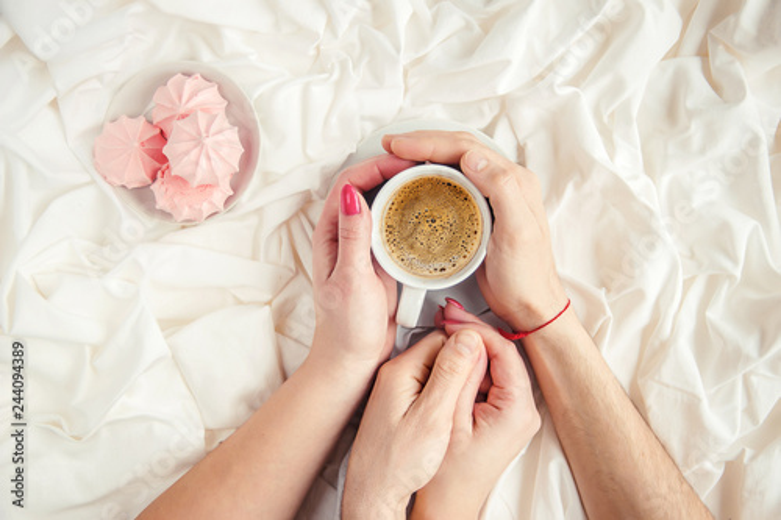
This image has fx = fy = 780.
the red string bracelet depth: 55 centimetres
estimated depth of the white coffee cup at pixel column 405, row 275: 52 centimetres
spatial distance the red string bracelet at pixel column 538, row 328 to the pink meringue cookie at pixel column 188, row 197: 27 centimetres
